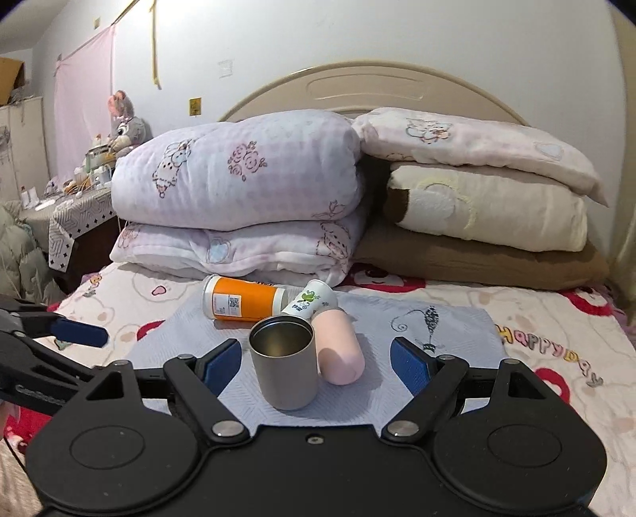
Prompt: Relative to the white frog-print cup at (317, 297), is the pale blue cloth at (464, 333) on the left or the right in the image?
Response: right

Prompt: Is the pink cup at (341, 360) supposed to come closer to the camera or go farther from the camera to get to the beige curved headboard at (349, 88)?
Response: farther

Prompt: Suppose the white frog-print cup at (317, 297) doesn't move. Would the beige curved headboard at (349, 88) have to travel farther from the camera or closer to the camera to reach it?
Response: closer

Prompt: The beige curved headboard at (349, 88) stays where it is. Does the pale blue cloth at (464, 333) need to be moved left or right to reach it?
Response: left

